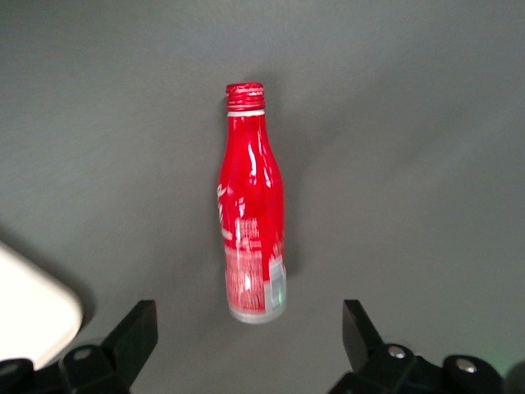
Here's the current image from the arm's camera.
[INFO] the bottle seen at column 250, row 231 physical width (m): 0.05
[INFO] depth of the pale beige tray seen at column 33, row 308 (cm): 26
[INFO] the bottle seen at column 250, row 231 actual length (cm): 18
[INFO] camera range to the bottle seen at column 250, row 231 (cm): 23
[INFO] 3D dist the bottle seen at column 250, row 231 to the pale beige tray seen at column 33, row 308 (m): 0.20
